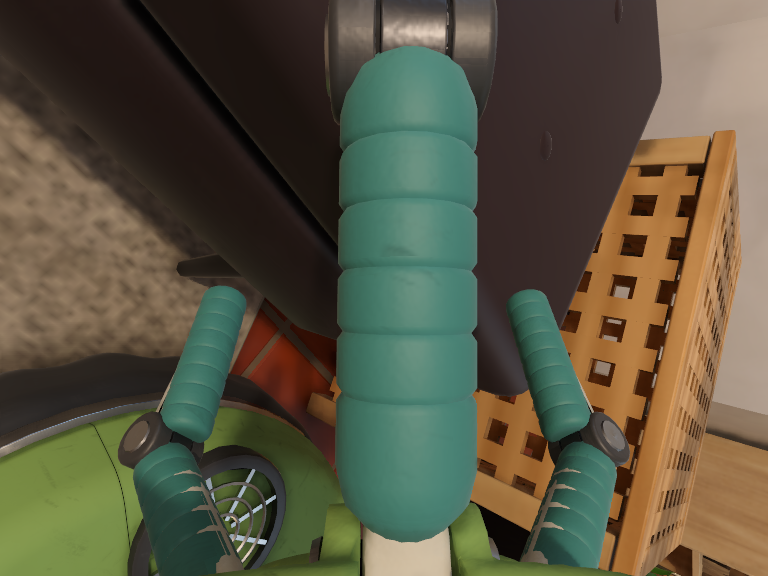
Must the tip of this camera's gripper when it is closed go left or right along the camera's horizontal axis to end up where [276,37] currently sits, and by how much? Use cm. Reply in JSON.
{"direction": "left", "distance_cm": 2.8}

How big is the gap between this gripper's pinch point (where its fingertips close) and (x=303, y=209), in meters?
0.091

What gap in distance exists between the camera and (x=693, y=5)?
1.302m

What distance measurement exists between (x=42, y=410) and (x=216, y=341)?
33.9 cm

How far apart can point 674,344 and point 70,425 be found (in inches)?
22.03

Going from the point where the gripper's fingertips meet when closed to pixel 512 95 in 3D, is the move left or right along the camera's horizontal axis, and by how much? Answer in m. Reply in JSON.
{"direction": "right", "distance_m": 0.055}

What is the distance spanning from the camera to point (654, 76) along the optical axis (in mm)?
339

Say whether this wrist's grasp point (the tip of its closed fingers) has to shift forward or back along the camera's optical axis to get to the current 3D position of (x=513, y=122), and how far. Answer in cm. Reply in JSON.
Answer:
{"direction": "forward", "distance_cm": 6.4}

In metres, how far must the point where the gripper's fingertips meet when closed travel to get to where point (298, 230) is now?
0.094

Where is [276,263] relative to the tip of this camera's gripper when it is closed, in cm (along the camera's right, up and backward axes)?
(-6.4, -0.2, -14.3)

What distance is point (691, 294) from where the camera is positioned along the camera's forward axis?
0.464m

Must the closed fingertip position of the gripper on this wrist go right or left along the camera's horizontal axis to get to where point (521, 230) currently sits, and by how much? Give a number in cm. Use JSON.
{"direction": "right", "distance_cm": 6.7}

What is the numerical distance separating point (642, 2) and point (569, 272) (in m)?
0.190

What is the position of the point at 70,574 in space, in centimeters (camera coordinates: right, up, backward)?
(-21.3, -19.4, -30.4)

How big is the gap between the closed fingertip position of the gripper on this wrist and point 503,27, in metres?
0.110

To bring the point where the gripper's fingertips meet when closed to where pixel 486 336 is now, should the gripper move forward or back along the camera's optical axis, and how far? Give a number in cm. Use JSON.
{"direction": "forward", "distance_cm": 8.8}

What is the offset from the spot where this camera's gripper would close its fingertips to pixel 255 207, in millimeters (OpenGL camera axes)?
(-61, 22, -88)

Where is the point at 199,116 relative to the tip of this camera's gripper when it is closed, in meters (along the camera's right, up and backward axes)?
(-0.070, 0.049, -0.043)

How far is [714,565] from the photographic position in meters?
1.414

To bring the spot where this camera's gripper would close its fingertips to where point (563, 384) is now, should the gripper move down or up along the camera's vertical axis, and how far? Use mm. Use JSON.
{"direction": "down", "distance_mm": 43}
